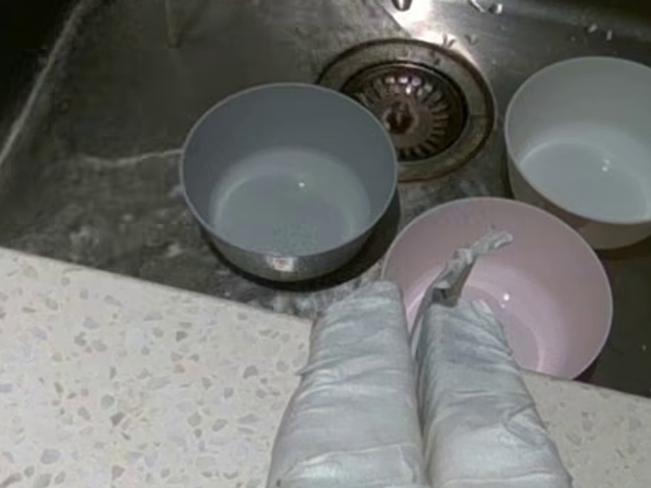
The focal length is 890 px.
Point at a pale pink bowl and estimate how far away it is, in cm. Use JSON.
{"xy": [523, 280], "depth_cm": 48.7}
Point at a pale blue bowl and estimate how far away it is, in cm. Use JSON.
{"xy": [289, 179], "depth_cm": 52.8}
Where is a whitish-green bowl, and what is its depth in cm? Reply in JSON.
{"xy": [610, 151], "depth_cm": 53.7}
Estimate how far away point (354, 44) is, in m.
0.571
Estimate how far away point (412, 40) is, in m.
0.575
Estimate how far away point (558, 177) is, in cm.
53.1
